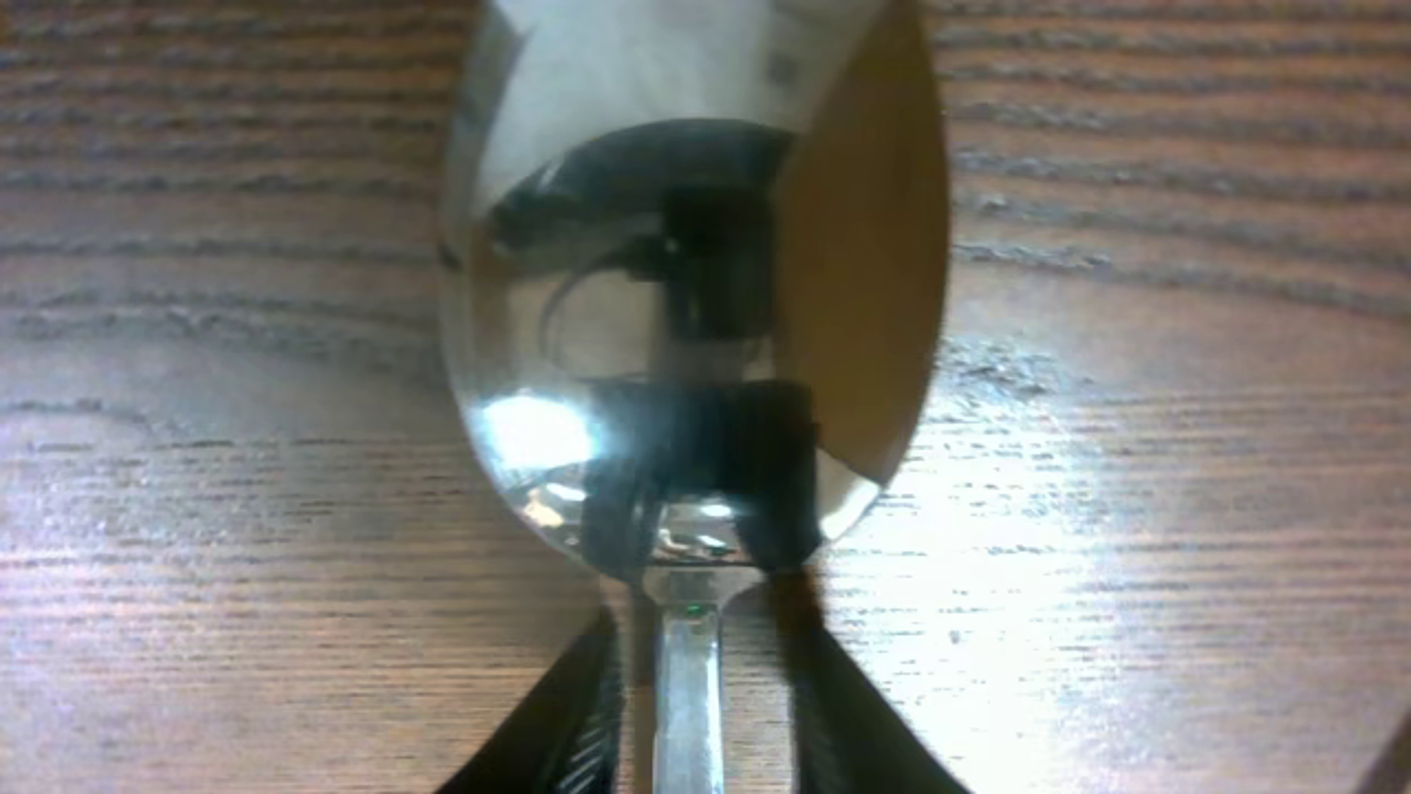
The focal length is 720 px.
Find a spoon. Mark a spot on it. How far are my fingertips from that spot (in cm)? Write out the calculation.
Where the fingertips would meet: at (697, 657), depth ≈ 9.5 cm
Spoon: at (693, 208), depth ≈ 6.6 cm
Ahead = object depth − fingertip depth = 6.6 − 9.5 = -2.9 cm
Right of the fingertips ≈ 0.0 cm
Down from the fingertips ≈ -5.2 cm
Distance = √(ahead² + right² + down²) = √((-2.9)² + 0.0² + (-5.2)²) = 6.0 cm
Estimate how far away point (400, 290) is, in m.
0.073
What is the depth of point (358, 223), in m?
0.070
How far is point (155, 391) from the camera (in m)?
0.079
